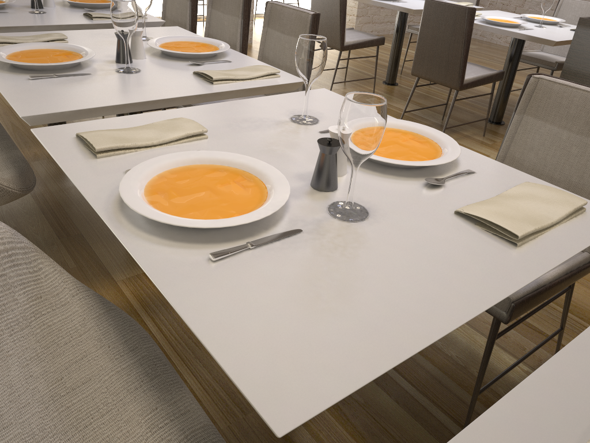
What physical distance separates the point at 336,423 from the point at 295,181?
2.56ft

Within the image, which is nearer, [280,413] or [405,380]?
[280,413]

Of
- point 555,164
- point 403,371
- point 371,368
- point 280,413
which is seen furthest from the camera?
point 403,371

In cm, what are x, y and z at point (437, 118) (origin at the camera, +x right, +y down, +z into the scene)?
(112, -64, 404)

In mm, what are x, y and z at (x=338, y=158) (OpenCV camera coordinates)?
(96, -92, 1122)

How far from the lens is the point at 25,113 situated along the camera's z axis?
4.28 ft

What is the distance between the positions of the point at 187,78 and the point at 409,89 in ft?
11.1

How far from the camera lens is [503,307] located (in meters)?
1.27

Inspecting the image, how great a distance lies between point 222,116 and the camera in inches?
55.7

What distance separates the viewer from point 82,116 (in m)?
1.40

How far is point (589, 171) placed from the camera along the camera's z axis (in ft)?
4.87

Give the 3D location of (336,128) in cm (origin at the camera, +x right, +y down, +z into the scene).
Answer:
(9, -16, 112)

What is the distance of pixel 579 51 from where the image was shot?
7.94ft

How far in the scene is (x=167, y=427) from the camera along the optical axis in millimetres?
827

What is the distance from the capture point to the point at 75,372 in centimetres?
93

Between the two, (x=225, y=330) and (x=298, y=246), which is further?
(x=298, y=246)

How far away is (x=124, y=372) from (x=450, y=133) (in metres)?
3.29

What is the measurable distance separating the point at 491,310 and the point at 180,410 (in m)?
0.82

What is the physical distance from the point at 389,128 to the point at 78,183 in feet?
2.63

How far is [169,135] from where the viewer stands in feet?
3.98

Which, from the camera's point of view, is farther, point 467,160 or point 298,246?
point 467,160

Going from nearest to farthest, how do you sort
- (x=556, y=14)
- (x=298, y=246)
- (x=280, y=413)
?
(x=280, y=413) < (x=298, y=246) < (x=556, y=14)

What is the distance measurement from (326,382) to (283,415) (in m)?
0.07
